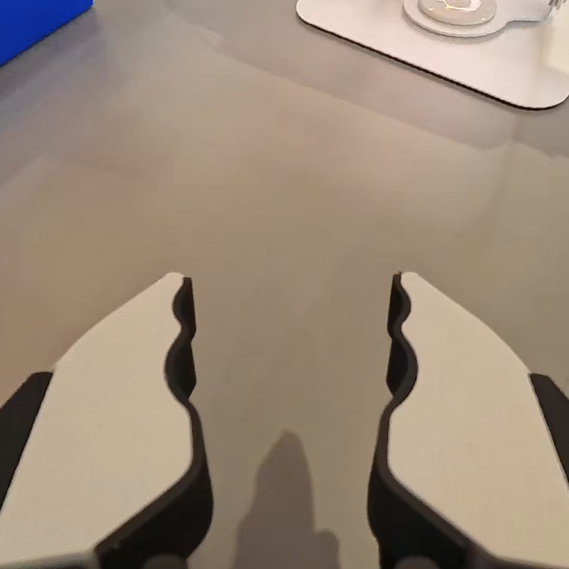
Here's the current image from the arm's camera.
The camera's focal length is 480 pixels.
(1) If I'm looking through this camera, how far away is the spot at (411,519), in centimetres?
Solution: 6.6 cm
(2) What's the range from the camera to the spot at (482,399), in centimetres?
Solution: 8.3 cm
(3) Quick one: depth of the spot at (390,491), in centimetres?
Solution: 6.8 cm
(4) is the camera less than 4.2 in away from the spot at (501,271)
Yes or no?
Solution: No
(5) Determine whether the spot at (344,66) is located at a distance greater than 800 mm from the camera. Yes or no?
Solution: No
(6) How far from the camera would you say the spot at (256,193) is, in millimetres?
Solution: 292 mm
